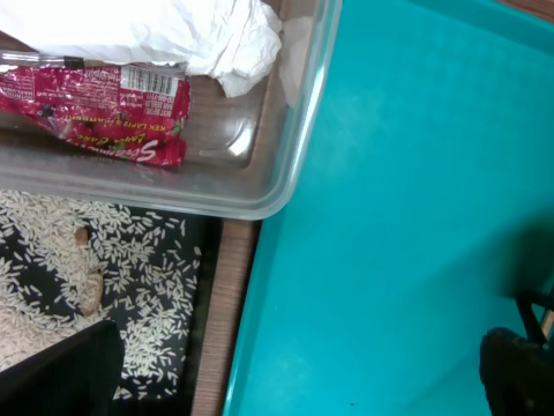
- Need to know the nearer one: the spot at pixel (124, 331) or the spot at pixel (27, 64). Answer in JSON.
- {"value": "spot at pixel (27, 64)"}
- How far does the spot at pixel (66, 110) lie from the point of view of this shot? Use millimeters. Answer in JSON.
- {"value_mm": 224}
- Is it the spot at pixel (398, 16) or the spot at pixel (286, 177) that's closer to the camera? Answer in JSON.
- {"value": "spot at pixel (286, 177)"}
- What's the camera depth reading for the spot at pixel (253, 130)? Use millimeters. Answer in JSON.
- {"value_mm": 265}
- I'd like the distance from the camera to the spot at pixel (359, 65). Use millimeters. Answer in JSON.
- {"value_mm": 264}
